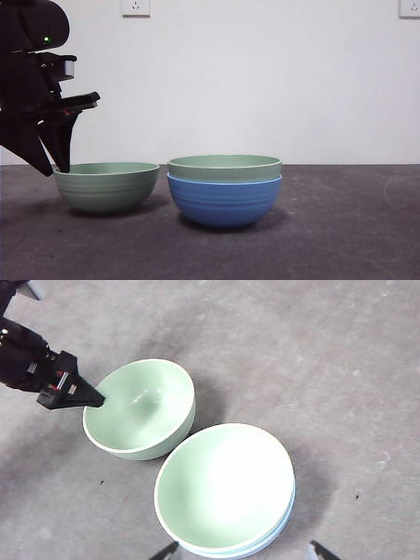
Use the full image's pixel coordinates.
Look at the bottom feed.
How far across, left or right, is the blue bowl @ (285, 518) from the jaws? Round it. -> 0.04 m right
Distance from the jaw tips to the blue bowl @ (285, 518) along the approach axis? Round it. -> 0.22 m
